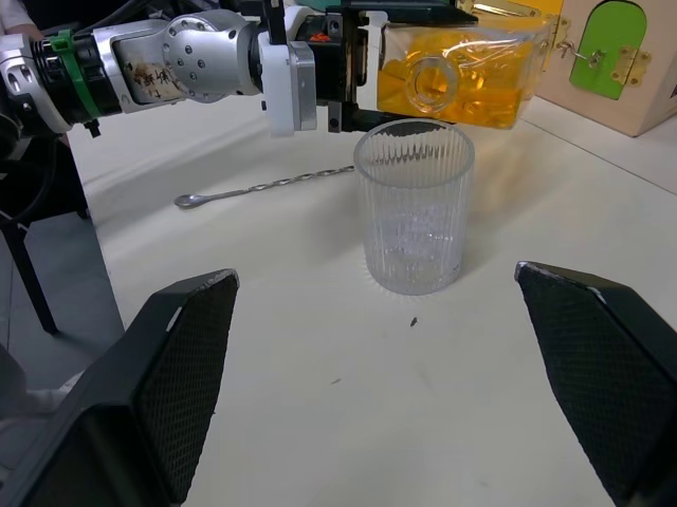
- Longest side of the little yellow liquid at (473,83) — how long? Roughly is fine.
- 3 inches
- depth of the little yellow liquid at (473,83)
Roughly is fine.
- 9 inches
